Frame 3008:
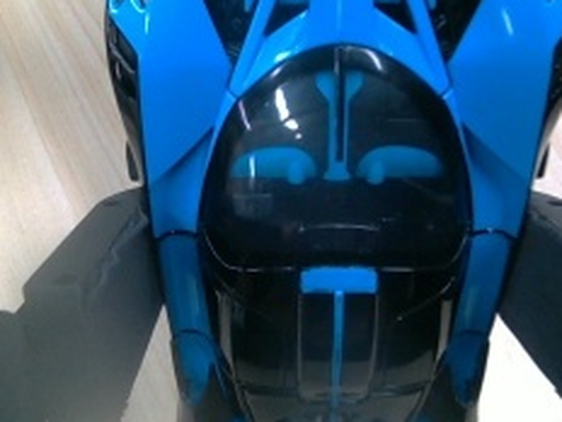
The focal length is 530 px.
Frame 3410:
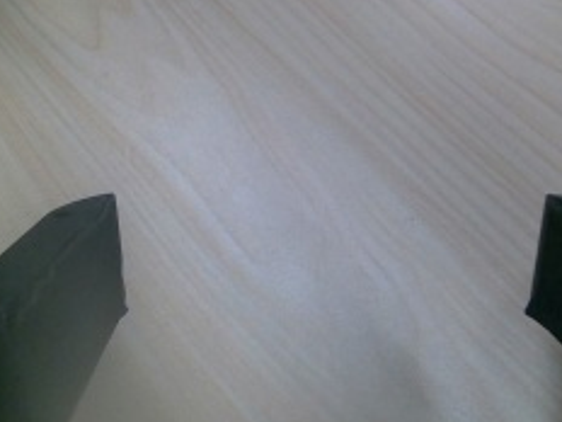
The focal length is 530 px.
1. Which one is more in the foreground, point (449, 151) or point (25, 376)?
Point (25, 376)
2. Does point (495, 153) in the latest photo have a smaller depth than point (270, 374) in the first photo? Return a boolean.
False
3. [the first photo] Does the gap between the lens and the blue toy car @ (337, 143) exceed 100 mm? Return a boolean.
False
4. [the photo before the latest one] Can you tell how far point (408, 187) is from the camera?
Approx. 70 mm
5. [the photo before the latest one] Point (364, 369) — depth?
Approx. 78 mm
